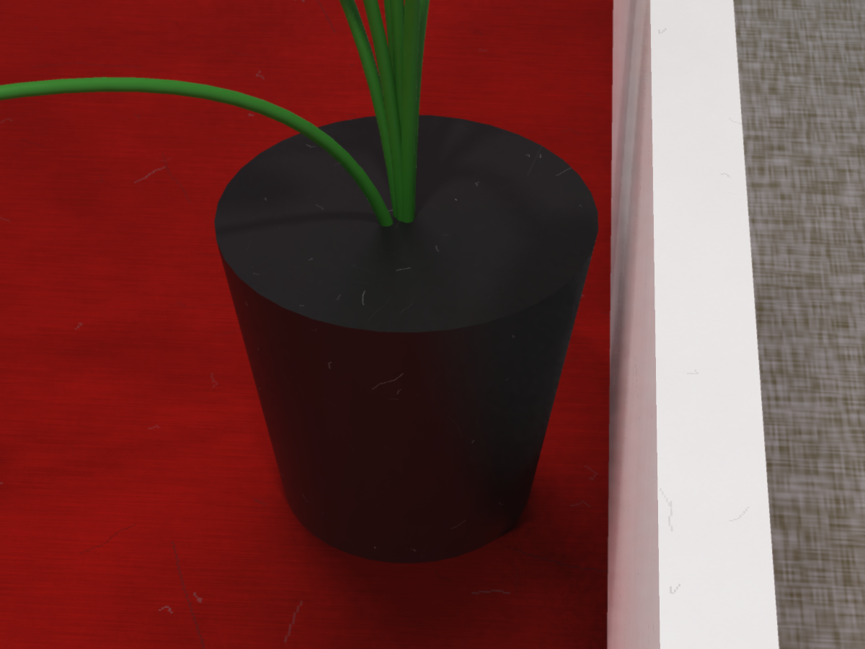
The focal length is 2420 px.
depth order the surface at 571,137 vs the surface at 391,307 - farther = surface at 571,137
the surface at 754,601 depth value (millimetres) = 417
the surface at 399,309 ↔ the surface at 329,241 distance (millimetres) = 40
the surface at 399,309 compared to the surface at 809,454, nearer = surface at 399,309
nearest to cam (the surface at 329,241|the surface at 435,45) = surface at 329,241
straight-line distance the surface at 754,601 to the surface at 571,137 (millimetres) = 555
